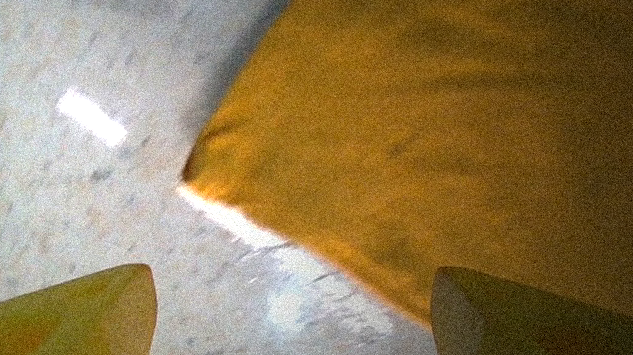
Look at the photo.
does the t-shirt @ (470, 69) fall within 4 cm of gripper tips nope
